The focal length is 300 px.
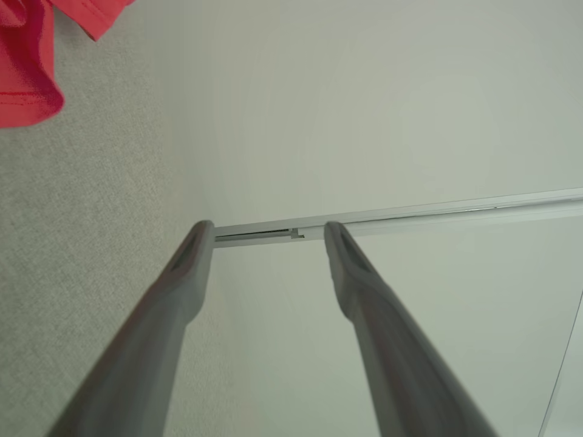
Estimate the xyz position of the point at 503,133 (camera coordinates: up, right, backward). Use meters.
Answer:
(0.191, 0.474, -0.667)

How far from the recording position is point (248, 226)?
2.539 ft

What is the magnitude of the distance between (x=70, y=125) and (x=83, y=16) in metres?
0.071

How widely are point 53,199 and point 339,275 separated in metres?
0.177

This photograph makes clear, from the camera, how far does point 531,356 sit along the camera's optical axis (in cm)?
93.2

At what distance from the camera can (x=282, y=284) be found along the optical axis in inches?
33.62

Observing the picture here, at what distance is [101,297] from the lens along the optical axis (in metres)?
0.200

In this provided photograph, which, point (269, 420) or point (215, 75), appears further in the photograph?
point (269, 420)

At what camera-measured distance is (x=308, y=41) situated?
1.933ft

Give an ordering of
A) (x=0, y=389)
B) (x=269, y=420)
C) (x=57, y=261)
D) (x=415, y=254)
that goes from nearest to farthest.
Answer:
1. (x=0, y=389)
2. (x=57, y=261)
3. (x=415, y=254)
4. (x=269, y=420)

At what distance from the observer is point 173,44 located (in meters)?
0.587

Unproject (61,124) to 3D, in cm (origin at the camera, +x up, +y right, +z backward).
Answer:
(6.0, -14.6, -18.0)

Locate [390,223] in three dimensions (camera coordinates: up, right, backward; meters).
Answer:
(-0.013, 0.252, -0.767)

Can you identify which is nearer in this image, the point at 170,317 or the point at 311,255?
the point at 170,317

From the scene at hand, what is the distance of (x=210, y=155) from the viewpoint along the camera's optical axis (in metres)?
0.690

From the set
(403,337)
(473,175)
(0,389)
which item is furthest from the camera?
(473,175)

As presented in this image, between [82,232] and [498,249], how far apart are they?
90.7 cm

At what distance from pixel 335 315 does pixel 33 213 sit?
2.753 ft

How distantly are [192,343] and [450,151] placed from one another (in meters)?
0.660

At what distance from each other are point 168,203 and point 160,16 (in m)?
0.481

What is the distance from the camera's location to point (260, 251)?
0.809 meters

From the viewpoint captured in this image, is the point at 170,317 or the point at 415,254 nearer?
the point at 170,317

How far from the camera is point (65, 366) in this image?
0.545 feet
